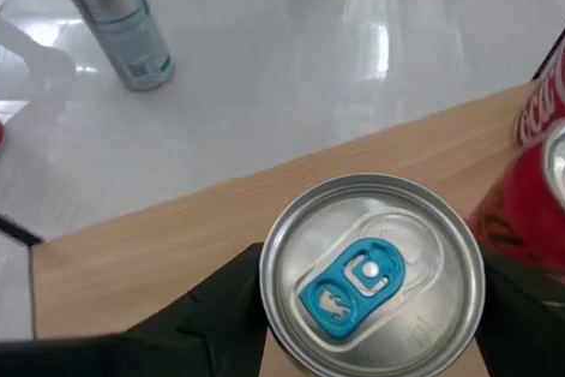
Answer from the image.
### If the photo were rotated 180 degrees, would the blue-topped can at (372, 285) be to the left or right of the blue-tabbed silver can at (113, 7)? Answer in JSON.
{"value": "left"}

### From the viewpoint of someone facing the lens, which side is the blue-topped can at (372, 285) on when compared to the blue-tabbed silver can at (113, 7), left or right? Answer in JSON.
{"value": "left"}

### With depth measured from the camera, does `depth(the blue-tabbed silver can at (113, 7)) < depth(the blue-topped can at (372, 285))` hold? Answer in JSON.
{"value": "no"}

